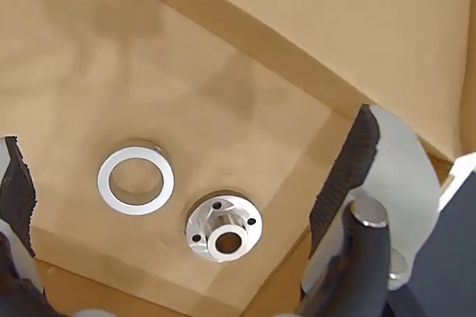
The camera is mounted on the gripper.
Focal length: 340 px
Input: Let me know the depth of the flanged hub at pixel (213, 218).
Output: 0.238 m
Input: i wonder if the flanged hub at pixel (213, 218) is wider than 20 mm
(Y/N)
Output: Y
